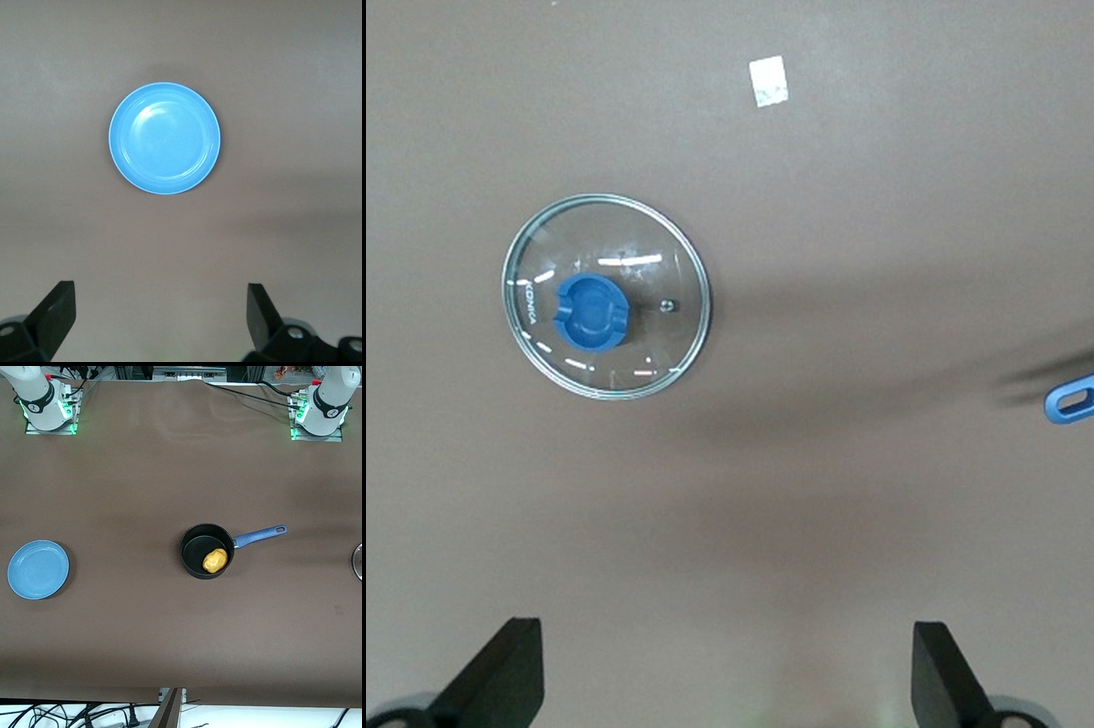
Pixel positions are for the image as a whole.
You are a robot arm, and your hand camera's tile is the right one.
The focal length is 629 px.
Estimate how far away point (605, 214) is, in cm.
49.3
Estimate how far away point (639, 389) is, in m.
0.541
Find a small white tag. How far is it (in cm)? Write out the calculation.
Location: (769, 79)
Endpoints: (765, 60), (773, 104)
Size in pixels = sqrt((773 - 765)^2 + (104 - 60)^2) = 45 px
Real size: about 3.1 cm
Depth = focal length * real size / size in pixels = 629 * 3.1 / 45 = 43.3 cm
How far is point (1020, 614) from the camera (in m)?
0.612
